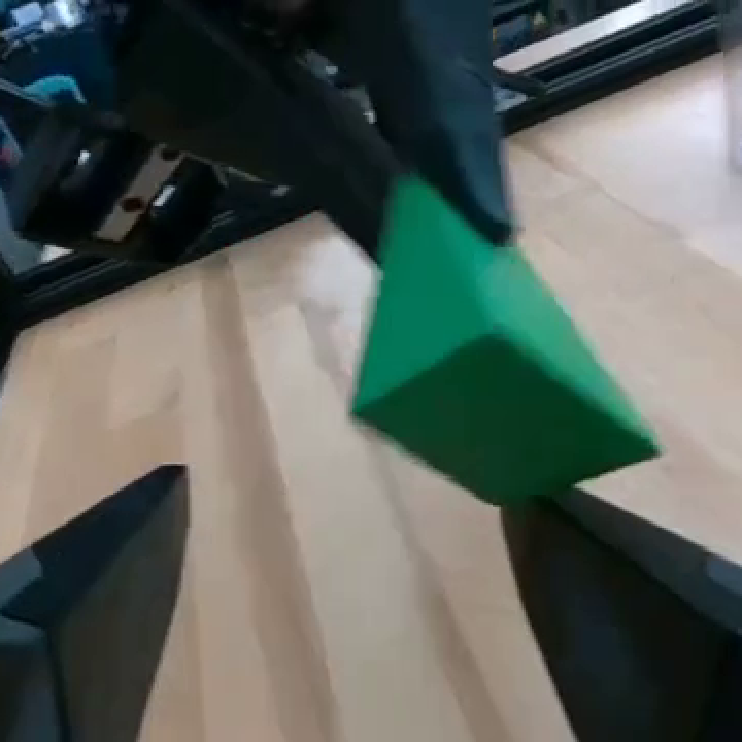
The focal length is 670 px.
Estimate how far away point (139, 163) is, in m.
0.175
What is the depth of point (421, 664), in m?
0.220
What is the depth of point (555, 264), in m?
0.365
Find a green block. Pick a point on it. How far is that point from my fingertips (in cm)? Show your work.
Where the fingertips would meet: pixel (347, 487), depth ≈ 10.9 cm
Green block: pixel (487, 390), depth ≈ 7.8 cm
Ahead = object depth - fingertip depth = 7.8 - 10.9 = -3.1 cm
Right of the fingertips ≈ 1.3 cm
Down from the fingertips ≈ -1.6 cm
Total distance = √(ahead² + right² + down²) = √((-3.1)² + 1.3² + (-1.6)²) = 3.7 cm
